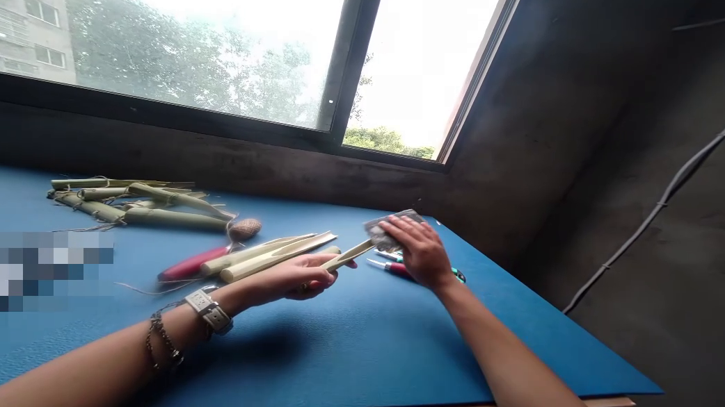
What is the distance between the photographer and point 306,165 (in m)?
0.716

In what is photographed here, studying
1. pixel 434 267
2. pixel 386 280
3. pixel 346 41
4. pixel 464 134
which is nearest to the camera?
pixel 434 267

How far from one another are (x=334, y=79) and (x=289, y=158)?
0.349 m

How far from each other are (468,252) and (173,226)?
2.144ft

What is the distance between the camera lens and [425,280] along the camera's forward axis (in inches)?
12.21

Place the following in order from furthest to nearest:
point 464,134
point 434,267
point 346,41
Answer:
point 464,134 → point 346,41 → point 434,267

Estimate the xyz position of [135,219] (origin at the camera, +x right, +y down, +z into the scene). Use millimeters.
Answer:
(-427, 40, 406)

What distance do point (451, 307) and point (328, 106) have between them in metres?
0.728

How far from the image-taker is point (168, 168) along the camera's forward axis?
665mm

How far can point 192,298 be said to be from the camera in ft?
0.712

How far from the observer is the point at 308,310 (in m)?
0.301

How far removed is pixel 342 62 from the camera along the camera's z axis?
1.966 ft

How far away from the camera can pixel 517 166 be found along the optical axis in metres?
0.817

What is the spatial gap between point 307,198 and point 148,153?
1.666 ft

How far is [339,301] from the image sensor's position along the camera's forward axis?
1.069 feet

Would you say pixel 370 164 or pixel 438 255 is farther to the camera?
pixel 370 164

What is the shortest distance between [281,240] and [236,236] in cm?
7.9

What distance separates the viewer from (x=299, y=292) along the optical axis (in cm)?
24.9

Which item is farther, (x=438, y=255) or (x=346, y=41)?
(x=346, y=41)

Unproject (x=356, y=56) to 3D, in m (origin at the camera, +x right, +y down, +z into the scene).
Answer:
(-0.017, -0.566, 0.590)

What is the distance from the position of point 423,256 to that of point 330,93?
26.17 inches

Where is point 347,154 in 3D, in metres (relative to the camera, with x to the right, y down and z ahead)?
(-0.052, -0.222, 0.717)
